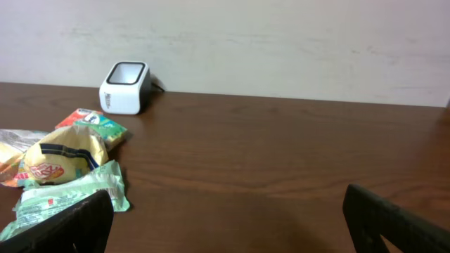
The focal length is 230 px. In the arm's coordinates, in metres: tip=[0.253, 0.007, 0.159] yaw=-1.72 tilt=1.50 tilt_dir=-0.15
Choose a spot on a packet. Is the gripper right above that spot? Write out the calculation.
Packet: pixel (44, 200)
Going straight down, the gripper lands: below the picture
Error right in the picture ≈ -0.200 m
Error up in the picture ≈ 0.117 m
Picture right, in the arm's axes = (cos(yaw), sin(yaw)) = (cos(-1.72), sin(-1.72)) = (-0.149, -0.989)
Picture up, in the arm's axes = (-sin(yaw), cos(yaw)) = (0.989, -0.149)
Move = error right · picture right + error up · picture up = -0.200 · (-0.149, -0.989) + 0.117 · (0.989, -0.149) = (0.146, 0.180) m
Target = tip + move = (0.253, 0.007) + (0.146, 0.180) = (0.399, 0.187) m
Length of the move = √(0.146² + 0.180²) = 0.232 m
Lined up (within 0.02 m)? 0.232 ≥ 0.02, so no
